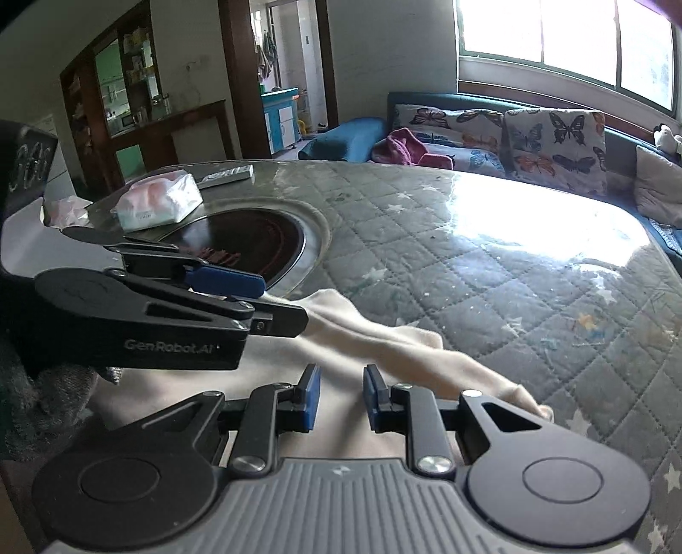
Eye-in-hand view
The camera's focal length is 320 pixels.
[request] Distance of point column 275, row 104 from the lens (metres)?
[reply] 2.66 m
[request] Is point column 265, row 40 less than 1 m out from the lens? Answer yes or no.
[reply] no
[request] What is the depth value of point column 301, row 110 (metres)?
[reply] 3.61 m
